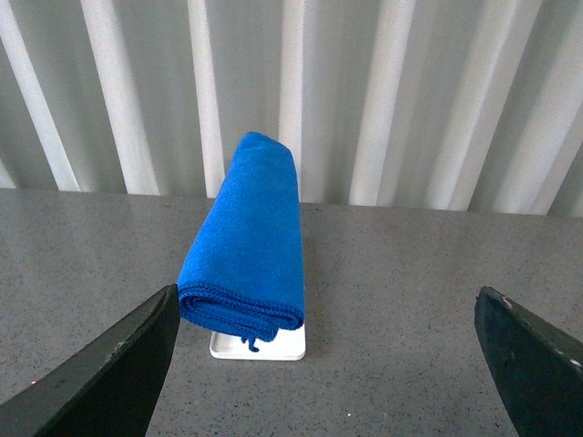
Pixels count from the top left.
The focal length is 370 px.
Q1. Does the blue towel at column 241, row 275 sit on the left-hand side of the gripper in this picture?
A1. Yes.

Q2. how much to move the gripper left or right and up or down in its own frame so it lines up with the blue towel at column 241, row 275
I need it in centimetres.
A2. 4.9 cm to the left, then 11.7 cm down.

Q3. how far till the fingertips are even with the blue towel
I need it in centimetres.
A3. About 16.1 cm.

